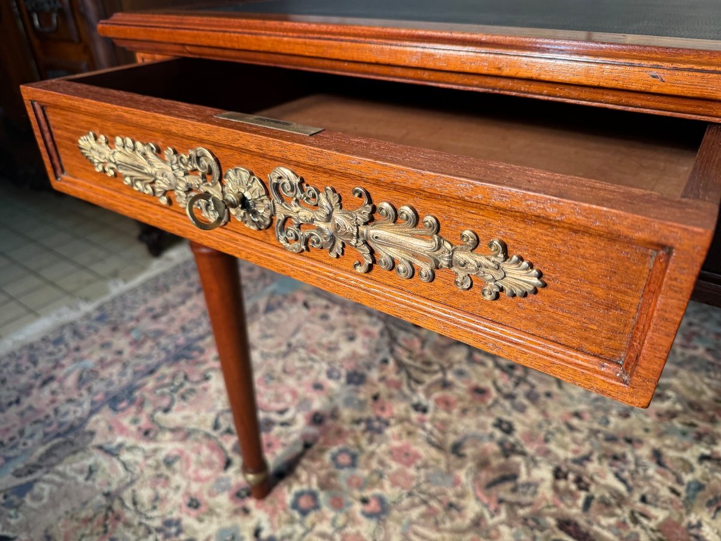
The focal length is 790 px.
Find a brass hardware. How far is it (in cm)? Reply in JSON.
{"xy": [312, 215], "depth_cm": 46.2}
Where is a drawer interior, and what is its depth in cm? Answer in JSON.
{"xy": [437, 119], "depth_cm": 61.1}
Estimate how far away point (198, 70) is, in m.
0.629
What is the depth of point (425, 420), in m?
0.804
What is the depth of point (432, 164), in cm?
41.1
